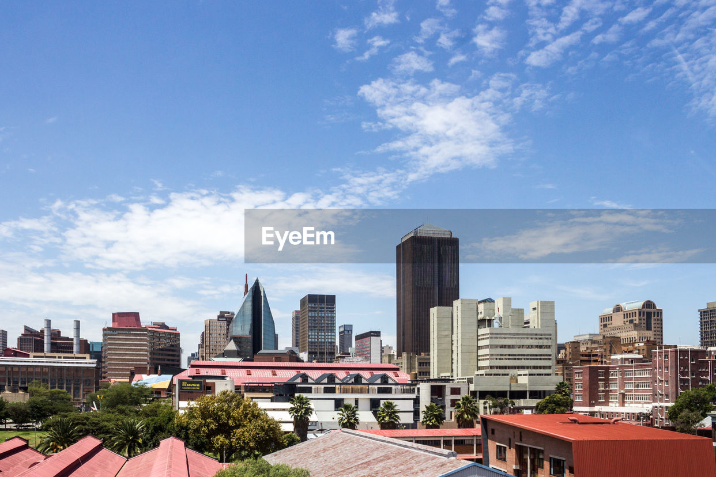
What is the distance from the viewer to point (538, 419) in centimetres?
7096

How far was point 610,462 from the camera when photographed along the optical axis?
56.8 metres

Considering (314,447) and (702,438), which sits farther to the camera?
(314,447)

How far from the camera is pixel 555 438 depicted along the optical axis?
60.8m

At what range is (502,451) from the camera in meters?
72.5

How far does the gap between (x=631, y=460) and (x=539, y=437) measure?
29.1 ft

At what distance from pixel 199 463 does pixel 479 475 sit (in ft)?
138

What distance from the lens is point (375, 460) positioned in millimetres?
61017

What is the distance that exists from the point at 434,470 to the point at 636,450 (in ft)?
61.6

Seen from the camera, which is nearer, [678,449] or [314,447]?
[678,449]

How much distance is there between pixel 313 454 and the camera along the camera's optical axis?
237 feet

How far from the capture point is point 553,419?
71593 millimetres

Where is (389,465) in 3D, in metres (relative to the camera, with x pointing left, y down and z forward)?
(-2.65, 18.87, 57.49)

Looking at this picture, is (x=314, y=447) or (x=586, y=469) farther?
(x=314, y=447)

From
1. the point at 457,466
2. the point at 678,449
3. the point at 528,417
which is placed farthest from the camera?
the point at 528,417

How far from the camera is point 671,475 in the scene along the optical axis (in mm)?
58186

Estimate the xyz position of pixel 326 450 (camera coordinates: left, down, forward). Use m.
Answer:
(3.30, 22.20, 72.57)

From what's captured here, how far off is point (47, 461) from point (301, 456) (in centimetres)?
2621

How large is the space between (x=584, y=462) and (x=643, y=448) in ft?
17.9

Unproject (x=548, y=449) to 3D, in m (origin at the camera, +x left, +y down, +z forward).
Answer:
(-17.01, 18.82, 61.96)

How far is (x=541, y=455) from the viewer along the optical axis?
211 ft

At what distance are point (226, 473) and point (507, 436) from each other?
30.4m

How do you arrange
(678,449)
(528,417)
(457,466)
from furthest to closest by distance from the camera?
(528,417), (678,449), (457,466)
